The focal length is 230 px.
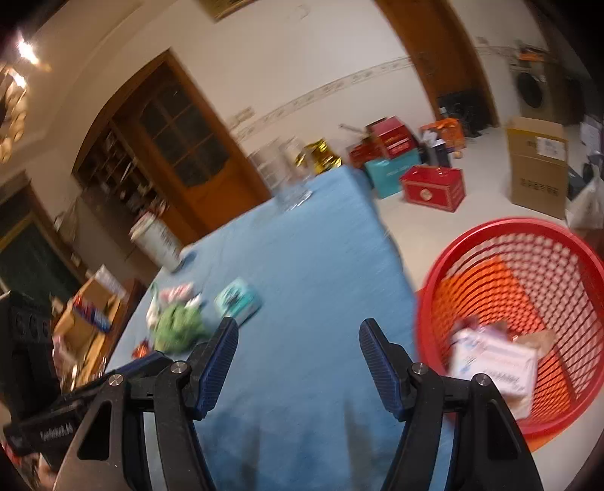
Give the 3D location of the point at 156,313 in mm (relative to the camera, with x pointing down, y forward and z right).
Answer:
(97, 362, -260)

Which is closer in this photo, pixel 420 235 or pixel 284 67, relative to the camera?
pixel 420 235

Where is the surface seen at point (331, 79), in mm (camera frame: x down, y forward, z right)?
(-1587, 1553, 290)

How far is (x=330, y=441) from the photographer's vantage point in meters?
0.14

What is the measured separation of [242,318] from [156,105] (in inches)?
109.22

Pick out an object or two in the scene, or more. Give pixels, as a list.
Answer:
- red basket (509, 241)
- white medicine box (493, 363)

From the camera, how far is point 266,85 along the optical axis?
1581mm

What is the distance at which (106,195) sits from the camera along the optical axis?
1742mm

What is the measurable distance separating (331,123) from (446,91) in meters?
1.43

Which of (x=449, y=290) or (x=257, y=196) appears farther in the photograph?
(x=257, y=196)

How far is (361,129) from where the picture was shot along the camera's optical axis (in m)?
1.84

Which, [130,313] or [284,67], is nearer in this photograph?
[130,313]

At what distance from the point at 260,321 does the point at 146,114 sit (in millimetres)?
2868

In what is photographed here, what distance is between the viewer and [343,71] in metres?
1.51

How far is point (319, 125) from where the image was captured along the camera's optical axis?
1.83 metres

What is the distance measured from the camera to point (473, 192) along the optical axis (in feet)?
3.97

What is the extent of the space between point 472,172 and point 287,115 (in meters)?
1.64

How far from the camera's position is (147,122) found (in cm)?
188.8
